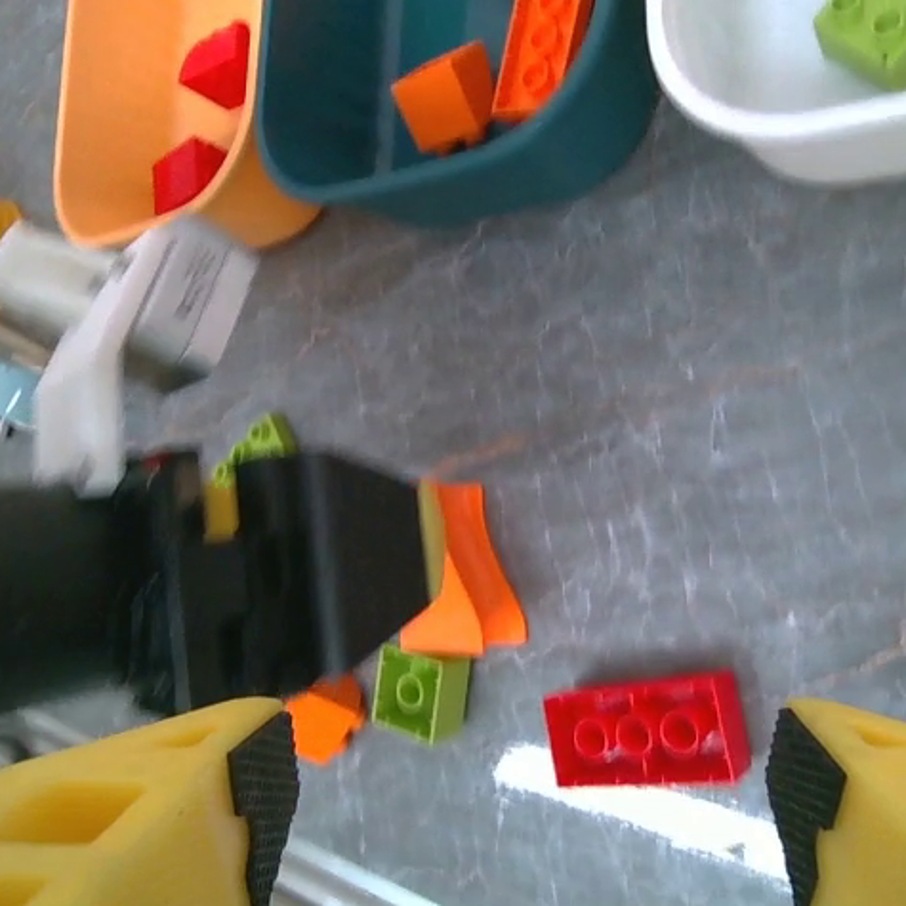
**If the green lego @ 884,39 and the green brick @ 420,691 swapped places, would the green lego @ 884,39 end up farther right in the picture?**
no

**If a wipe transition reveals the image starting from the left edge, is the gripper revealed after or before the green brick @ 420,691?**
after

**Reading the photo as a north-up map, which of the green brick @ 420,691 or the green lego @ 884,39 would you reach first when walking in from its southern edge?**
the green brick

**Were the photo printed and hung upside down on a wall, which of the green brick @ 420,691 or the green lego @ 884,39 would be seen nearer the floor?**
the green lego

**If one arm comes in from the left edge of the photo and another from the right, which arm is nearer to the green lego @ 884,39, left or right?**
right

